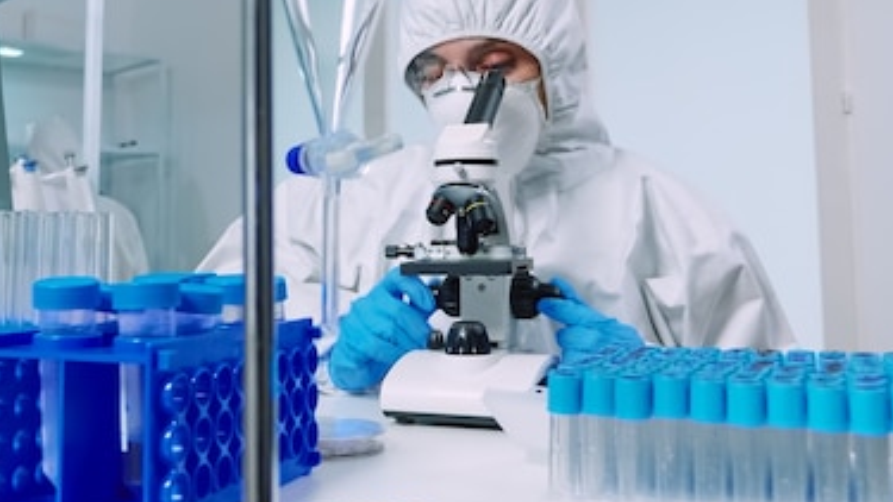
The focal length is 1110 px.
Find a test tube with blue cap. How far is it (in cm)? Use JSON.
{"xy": [141, 322], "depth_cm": 64.6}
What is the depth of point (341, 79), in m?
0.959
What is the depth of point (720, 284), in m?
1.527
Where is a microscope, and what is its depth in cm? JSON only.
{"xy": [470, 286], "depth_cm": 108.5}
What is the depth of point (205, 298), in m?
0.660
